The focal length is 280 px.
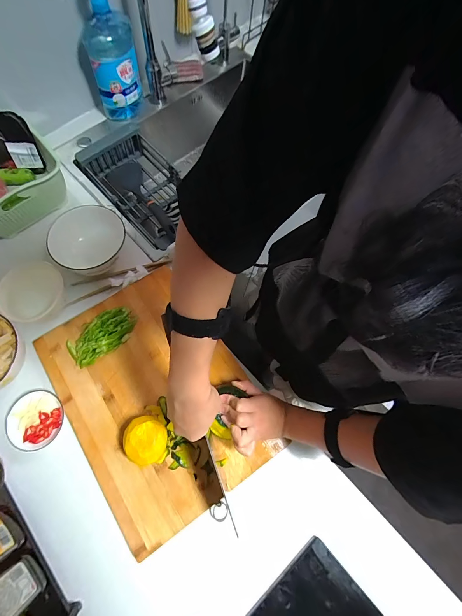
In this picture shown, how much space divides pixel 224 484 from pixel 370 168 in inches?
18.62

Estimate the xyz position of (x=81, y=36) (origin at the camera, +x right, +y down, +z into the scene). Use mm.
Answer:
(-325, -577, 566)

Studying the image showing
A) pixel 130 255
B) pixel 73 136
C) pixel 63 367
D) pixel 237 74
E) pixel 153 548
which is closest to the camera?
pixel 153 548

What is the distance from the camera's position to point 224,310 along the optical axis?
0.983 feet

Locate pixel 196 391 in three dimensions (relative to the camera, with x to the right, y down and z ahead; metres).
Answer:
(-0.044, 0.096, 0.315)

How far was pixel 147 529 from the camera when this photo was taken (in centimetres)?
42.1

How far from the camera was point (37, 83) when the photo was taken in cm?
65.3

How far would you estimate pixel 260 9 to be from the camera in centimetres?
83.1

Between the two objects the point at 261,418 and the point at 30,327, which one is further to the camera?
the point at 30,327

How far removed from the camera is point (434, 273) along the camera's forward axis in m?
0.202

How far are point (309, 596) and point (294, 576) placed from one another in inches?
1.21

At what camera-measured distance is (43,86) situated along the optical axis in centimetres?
66.8

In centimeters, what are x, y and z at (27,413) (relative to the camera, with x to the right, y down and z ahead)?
(-36.9, 19.0, 45.7)

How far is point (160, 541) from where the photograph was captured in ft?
1.375

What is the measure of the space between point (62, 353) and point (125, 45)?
0.725m

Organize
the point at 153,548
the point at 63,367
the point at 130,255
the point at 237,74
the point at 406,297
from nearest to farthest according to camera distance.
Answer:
the point at 406,297, the point at 153,548, the point at 63,367, the point at 130,255, the point at 237,74

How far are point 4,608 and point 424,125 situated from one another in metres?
0.624

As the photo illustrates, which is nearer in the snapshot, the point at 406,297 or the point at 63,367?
the point at 406,297

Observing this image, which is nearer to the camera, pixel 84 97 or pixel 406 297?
pixel 406 297

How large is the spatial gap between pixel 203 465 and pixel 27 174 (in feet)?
2.393

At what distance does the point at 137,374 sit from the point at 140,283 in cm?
18.7

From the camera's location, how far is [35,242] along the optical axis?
0.610 meters

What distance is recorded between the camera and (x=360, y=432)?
0.370 m
